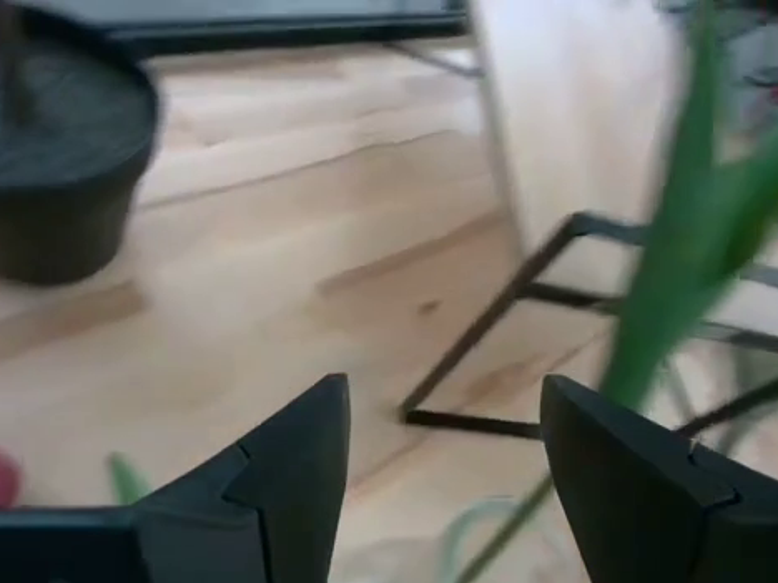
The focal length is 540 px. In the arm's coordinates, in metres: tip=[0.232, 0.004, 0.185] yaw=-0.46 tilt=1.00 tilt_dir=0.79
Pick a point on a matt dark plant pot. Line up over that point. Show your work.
Matt dark plant pot: at (17, 158)
Where the gripper would land: (234, 553)
Error right in the picture ≈ -0.132 m
Error up in the picture ≈ 0.136 m
Picture right, in the arm's axes = (cos(yaw), sin(yaw)) = (cos(-0.46), sin(-0.46)) = (0.896, -0.444)
Picture up, in the arm's axes = (-sin(yaw), cos(yaw)) = (0.444, 0.896)
Move = error right × picture right + error up × picture up = -0.132 × (0.896, -0.444) + 0.136 × (0.444, 0.896) = (-0.058, 0.180) m
New position = tip + move = (0.232, 0.004) + (-0.058, 0.180) = (0.174, 0.184) m
Distance to move = √((-0.058)² + 0.180²) = 0.189 m
Lined up to begin with (within 0.02 m)? 0.189 ≥ 0.02, so no
